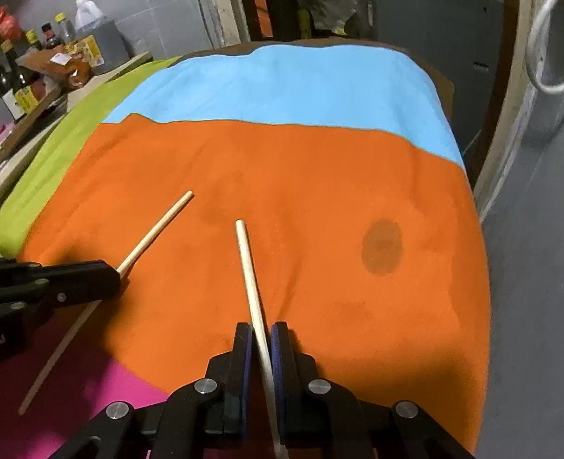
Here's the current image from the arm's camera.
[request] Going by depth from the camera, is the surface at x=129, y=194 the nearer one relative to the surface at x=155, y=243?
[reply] No
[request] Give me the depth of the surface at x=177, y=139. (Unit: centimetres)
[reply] 22.1 cm
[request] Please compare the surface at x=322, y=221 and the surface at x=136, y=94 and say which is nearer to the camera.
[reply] The surface at x=322, y=221
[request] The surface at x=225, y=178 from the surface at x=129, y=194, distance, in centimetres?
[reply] 7.6 cm
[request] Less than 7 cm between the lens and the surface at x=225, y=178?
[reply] No
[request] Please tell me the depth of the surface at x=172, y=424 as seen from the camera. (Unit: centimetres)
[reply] 5.6 cm
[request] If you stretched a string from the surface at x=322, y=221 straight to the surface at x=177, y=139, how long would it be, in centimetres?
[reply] 14.7 cm
